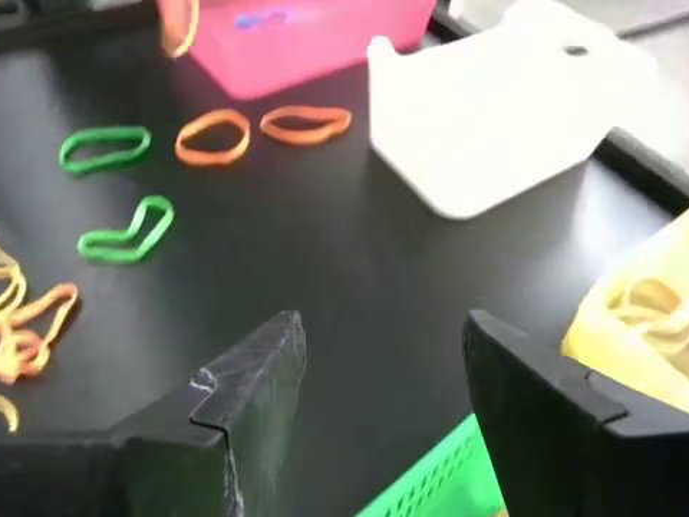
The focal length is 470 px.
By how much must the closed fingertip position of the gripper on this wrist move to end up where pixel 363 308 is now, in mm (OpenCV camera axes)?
(2, 14, 196)

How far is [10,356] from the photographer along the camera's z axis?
263 millimetres

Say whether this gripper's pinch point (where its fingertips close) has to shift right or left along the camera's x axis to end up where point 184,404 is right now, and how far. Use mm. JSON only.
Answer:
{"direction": "left", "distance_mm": 33}

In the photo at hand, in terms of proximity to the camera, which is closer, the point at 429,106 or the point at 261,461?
the point at 261,461

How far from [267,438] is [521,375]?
4.4cm

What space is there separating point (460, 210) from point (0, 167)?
0.357 m

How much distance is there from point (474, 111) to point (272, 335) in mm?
398

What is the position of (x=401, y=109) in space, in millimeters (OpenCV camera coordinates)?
(41, -108, 337)

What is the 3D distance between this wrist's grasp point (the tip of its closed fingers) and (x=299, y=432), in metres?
0.168

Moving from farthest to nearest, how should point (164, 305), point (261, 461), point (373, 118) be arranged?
point (373, 118) > point (164, 305) > point (261, 461)

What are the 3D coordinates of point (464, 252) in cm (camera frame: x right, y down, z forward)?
(8.7, -0.5, 33.8)

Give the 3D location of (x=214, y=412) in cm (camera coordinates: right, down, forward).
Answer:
(-1.7, 2.0, 6.2)

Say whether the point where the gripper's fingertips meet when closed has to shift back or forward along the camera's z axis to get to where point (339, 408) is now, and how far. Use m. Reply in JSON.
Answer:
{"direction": "forward", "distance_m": 0.155}

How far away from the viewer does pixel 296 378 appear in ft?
0.325

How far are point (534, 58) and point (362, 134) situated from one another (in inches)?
6.90

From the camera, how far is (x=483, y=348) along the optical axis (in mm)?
95

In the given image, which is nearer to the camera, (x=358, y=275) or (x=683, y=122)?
(x=358, y=275)

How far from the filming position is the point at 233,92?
0.425 metres

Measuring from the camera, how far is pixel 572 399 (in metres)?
0.066

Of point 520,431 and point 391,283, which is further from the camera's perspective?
point 391,283

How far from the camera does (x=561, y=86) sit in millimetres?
413

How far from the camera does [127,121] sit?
0.405 meters

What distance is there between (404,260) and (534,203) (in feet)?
0.419

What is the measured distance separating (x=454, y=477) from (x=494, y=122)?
32.0 centimetres

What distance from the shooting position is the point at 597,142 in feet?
1.280

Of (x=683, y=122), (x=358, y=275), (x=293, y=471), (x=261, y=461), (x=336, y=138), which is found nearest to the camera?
(x=261, y=461)

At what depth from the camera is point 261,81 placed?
42.7 cm
